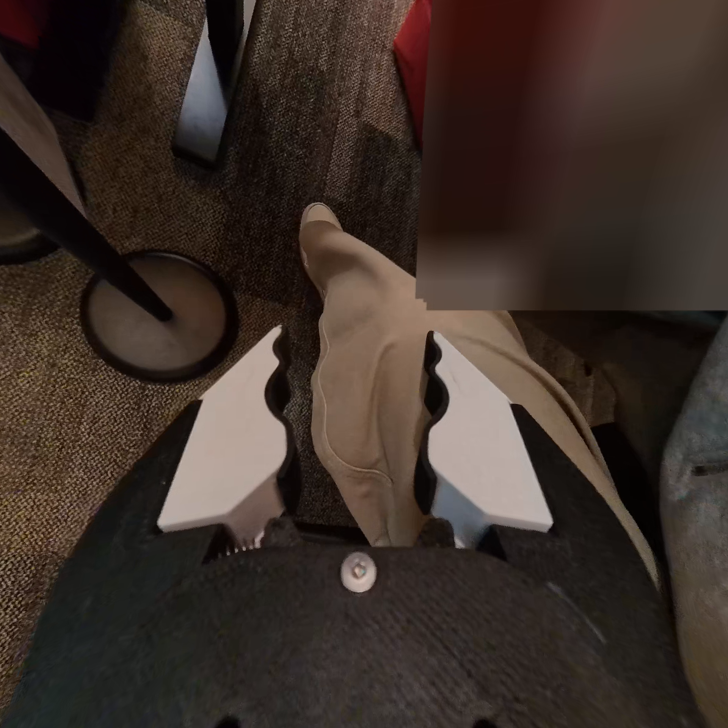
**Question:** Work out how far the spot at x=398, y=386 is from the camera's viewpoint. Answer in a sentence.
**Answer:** The spot at x=398, y=386 lies at roughly 19.3 centimetres from the camera.

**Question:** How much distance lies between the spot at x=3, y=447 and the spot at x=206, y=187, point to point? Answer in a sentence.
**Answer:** Going straight from the spot at x=3, y=447 to the spot at x=206, y=187 covers 56.5 centimetres.

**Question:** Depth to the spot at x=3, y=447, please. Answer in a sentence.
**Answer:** The spot at x=3, y=447 has a depth from the camera of 48.7 centimetres.

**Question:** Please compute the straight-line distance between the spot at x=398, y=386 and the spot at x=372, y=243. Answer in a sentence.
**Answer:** The 3D distance between the spot at x=398, y=386 and the spot at x=372, y=243 comes to 64.0 centimetres.

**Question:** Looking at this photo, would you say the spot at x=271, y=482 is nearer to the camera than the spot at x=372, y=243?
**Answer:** Yes.

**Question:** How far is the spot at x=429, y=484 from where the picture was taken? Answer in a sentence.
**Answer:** The spot at x=429, y=484 lies at roughly 7.3 centimetres from the camera.

